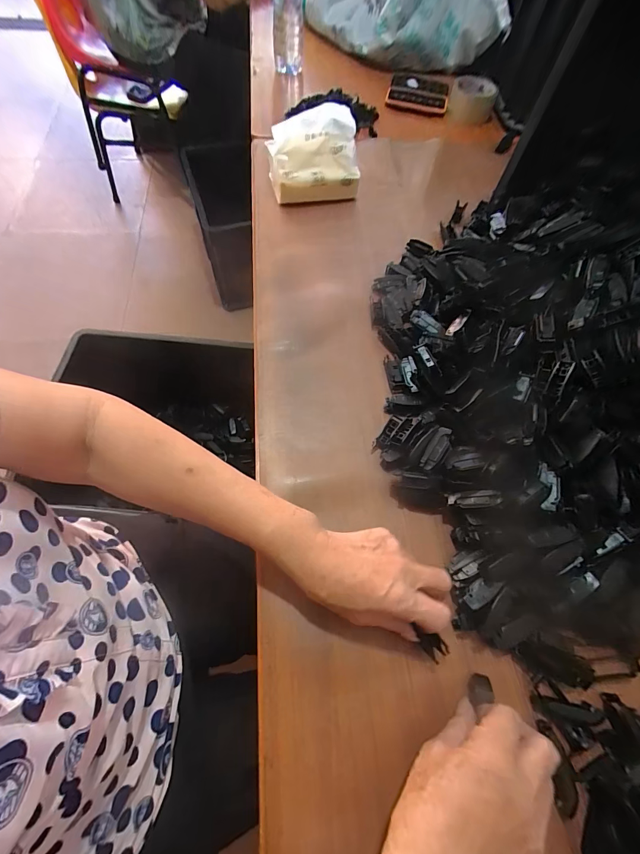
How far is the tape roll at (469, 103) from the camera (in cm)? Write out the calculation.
Edge pixels: (448, 98), (497, 98)
Actual size ≈ 10.5 cm
Apparent size = 497 - 448 = 49 px
Focal length ≈ 360 px
Depth = focal length * actual size / apparent size = 360 * 10.5 / 49 = 77.1 cm
